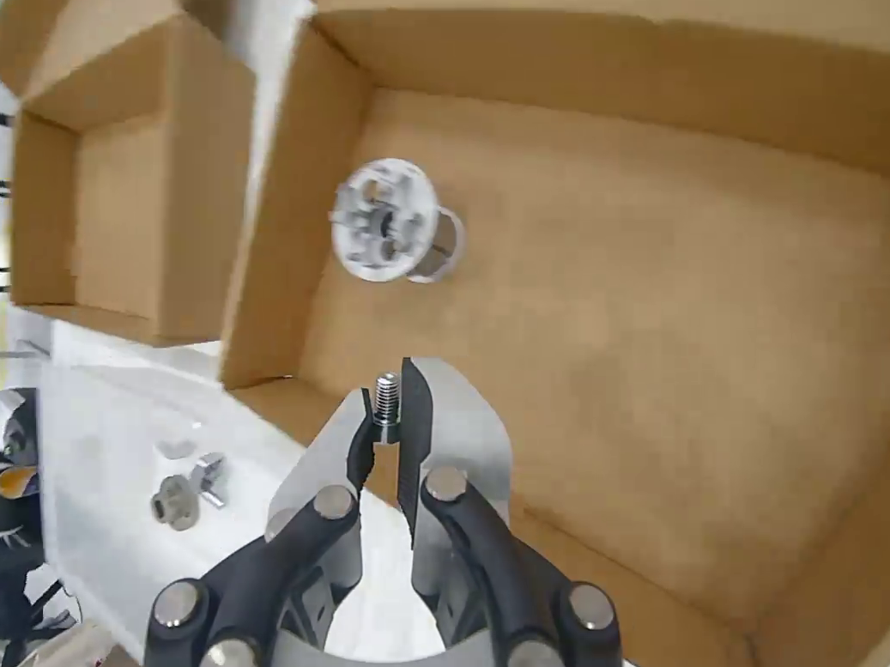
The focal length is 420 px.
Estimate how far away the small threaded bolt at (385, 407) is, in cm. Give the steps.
True span ~ 1.9 cm
Endpoints: (384, 442), (388, 373)
Span in the image = sqrt((388 - 384)**2 + (442 - 373)**2) = 69 px
Depth = focal length * true span / span in the image = 420 * 1.9 / 69 = 11.6 cm
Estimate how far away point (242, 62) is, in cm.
29.6
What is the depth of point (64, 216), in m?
0.467
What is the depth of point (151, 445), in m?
0.420
